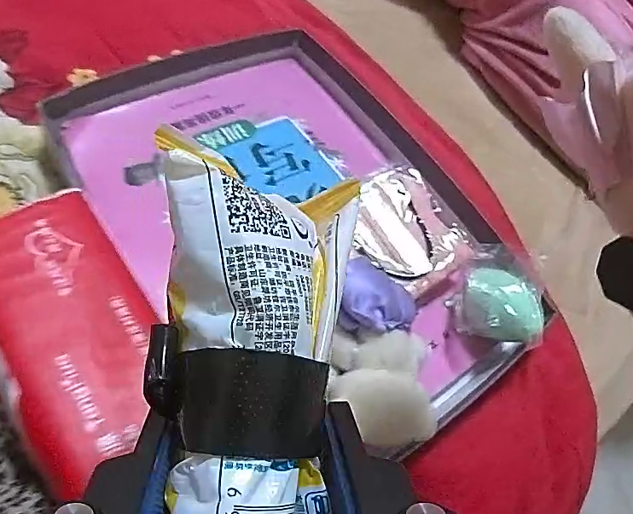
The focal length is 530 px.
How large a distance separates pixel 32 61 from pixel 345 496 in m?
0.413

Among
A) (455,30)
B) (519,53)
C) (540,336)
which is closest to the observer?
(540,336)

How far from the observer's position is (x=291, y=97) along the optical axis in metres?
0.404

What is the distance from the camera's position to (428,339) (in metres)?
0.325

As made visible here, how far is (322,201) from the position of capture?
132 millimetres

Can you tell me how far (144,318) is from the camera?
20.1 cm

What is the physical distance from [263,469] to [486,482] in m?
0.244

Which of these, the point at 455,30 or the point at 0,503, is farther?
the point at 455,30

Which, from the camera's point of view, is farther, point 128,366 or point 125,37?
point 125,37

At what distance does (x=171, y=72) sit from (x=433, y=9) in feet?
1.192

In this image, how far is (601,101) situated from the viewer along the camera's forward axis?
0.123 metres

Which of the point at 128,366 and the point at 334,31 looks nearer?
the point at 128,366

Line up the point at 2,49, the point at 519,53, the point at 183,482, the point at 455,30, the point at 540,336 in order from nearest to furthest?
1. the point at 183,482
2. the point at 540,336
3. the point at 2,49
4. the point at 519,53
5. the point at 455,30

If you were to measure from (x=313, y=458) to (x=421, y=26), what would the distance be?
0.550 m

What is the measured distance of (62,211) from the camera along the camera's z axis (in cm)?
21.2

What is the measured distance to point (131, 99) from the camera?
0.353 metres

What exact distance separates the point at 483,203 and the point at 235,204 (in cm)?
32.5

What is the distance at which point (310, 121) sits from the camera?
396 millimetres

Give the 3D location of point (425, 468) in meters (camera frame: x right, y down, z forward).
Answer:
(0.064, 0.118, 0.278)

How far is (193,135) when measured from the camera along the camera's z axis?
0.357 m

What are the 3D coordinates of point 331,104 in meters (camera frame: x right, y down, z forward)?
(0.014, -0.122, 0.412)

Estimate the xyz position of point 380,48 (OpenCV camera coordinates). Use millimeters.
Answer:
(68, -210, 500)

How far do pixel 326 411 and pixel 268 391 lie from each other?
0.020m
